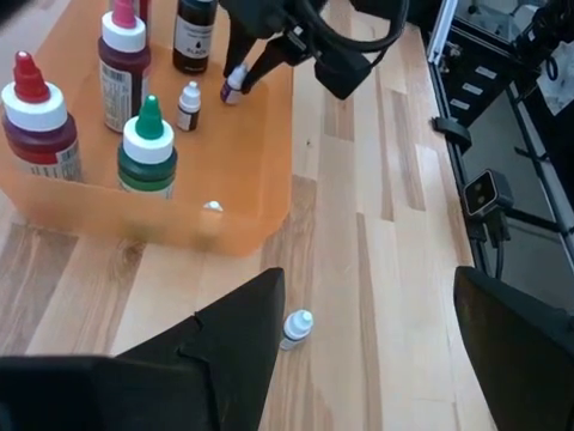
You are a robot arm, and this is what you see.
> Which direction, right or left in the image, do you nudge the bottle at (38, 121) to move it nearer the white cap at (126, 40)?
right
> From this camera angle, which side of the bottle at (38, 121) should you avoid searching to find the white cap at (126, 40): left or right?
left
> Which of the bottle at (38, 121) or the white cap at (126, 40) leaves more empty space between itself and the top of the image?
the bottle
